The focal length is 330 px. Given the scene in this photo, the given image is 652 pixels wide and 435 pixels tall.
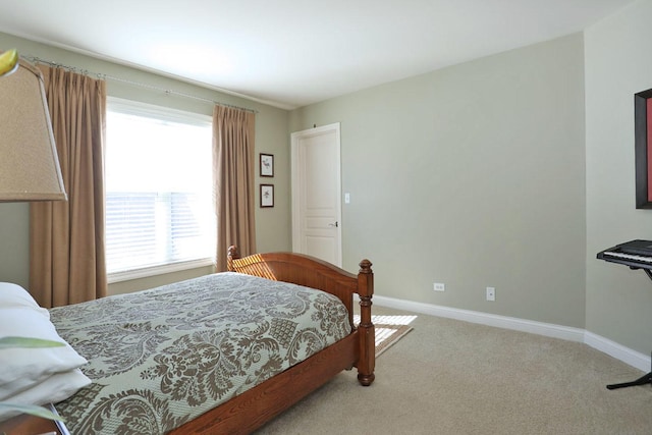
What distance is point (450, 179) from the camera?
3.48 metres

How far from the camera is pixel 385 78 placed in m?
3.79

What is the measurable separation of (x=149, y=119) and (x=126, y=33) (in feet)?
3.10

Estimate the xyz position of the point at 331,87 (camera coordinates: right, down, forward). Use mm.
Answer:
(67, -1570, 4031)

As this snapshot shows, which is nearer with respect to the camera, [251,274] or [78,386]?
[78,386]

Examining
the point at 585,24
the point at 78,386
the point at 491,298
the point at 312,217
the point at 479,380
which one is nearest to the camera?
the point at 78,386

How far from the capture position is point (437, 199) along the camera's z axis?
3.58 meters

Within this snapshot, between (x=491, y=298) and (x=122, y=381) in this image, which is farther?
(x=491, y=298)

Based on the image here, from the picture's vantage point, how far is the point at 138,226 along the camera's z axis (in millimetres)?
3408

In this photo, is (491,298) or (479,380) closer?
(479,380)

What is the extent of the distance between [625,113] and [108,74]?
434 cm

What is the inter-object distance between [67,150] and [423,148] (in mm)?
3346

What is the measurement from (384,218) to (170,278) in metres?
2.50

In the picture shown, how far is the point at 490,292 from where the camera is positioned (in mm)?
3264

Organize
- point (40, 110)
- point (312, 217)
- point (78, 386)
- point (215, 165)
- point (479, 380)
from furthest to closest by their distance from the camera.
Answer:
point (312, 217) → point (215, 165) → point (479, 380) → point (78, 386) → point (40, 110)

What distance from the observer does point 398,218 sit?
12.7 feet

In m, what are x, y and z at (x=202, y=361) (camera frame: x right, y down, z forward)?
(-0.53, 0.62, 1.44)

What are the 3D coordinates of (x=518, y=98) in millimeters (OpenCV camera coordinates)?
(1768, -1097, 3082)

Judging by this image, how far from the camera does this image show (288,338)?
1.79m

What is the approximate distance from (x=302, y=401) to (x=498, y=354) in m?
1.63

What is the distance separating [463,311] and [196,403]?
283cm

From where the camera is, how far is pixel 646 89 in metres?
2.31

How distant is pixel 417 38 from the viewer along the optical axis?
285cm
